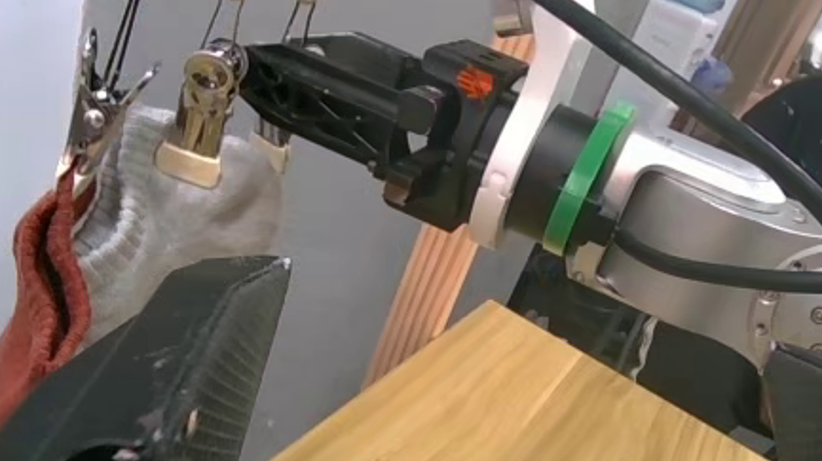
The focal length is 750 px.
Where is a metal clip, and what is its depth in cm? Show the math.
Pixel: (188, 154)
Edge pixels: (185, 178), (218, 40)
Apparent size = sqrt((218 - 185)^2 + (178 - 40)^2) = 142 px
Actual size: about 4.7 cm
Depth = focal length * actual size / apparent size = 750 * 4.7 / 142 = 24.8 cm
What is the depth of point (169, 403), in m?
0.065
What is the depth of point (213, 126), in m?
0.243
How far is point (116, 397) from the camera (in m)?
0.065
